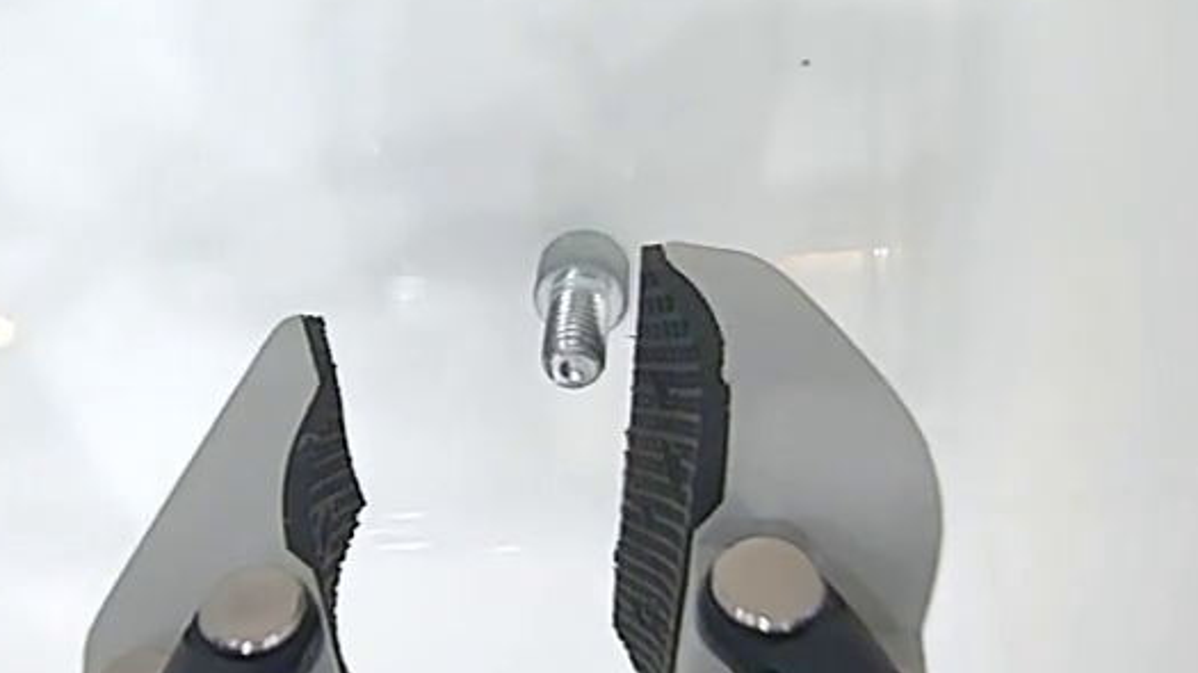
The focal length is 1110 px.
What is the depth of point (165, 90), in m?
0.14
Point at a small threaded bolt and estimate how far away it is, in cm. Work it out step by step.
Location: (585, 272)
Opposite edges: (580, 231), (580, 386)
Span in the image = 386 - 231 = 155 px
Actual span ~ 2.1 cm
Distance = focal length * actual span / span in the image = 1110 * 2.1 / 155 = 15.0 cm
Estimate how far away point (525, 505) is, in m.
0.18
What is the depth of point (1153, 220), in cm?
13.6
